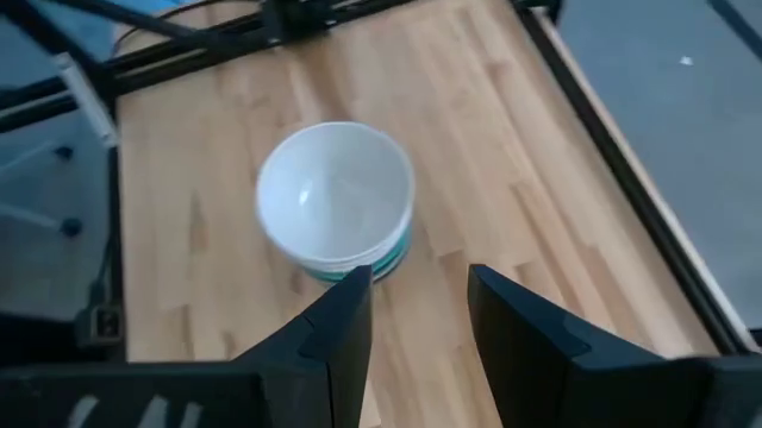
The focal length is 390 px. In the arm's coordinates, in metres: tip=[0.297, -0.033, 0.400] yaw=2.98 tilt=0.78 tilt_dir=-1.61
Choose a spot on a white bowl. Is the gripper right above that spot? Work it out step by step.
White bowl: pixel (337, 182)
Going straight down, the gripper lands at: (438, 362)
Error right in the picture ≈ -0.103 m
Error up in the picture ≈ 0.186 m
Picture right, in the arm's axes = (cos(yaw), sin(yaw)) = (cos(2.98), sin(2.98)) = (-0.987, 0.161)
Picture up, in the arm's axes = (-sin(yaw), cos(yaw)) = (-0.161, -0.987)
Move = error right * picture right + error up * picture up = -0.103 * (-0.987, 0.161) + 0.186 * (-0.161, -0.987) = (0.072, -0.200) m
Target = tip + move = (0.297, -0.033) + (0.072, -0.200) = (0.369, -0.233) m
Distance to move = sqrt(0.072^2 + (-0.200)^2) = 0.213 m
Lined up (within 0.02 m)? 0.213 >= 0.02, so no
